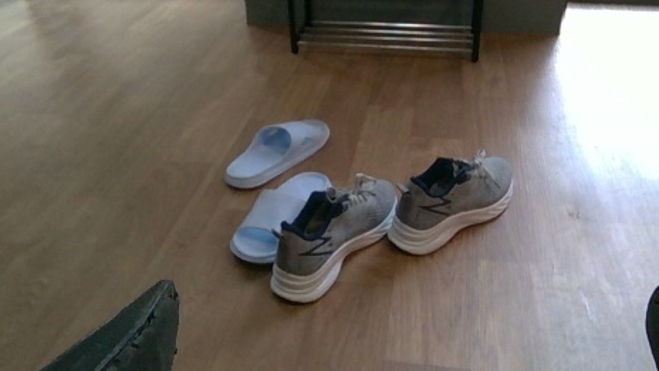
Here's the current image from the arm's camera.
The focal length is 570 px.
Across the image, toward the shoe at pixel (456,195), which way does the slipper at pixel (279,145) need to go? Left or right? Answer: right
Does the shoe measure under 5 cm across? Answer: no
